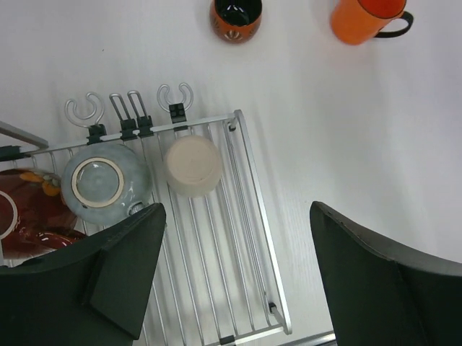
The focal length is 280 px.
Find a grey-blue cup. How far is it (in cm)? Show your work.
Pixel: (102, 182)
Endpoints: (67, 205), (143, 160)
Size in pixels = sqrt((143 - 67)^2 + (205 - 160)^2) = 88 px
Real size ≈ 9.2 cm
Depth = focal length * real size / size in pixels = 280 * 9.2 / 88 = 29.3 cm
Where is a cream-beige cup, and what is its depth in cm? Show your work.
Pixel: (191, 166)
Endpoints: (164, 170), (222, 162)
Size in pixels = sqrt((222 - 164)^2 + (170 - 162)^2) = 59 px
Real size ≈ 6.1 cm
Depth = focal length * real size / size in pixels = 280 * 6.1 / 59 = 28.9 cm
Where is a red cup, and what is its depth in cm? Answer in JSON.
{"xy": [22, 217], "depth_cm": 28.9}
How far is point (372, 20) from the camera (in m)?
0.430
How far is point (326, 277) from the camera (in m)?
0.121
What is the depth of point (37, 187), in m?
0.312
